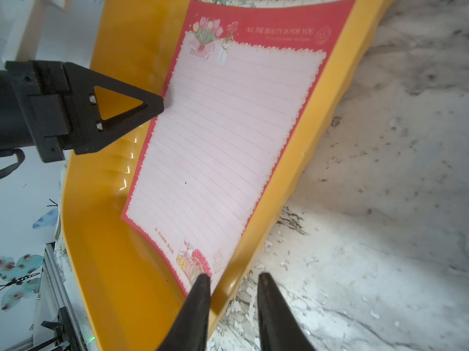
- distance from fingertips to the red-bordered sheet at (220,136): 105 mm
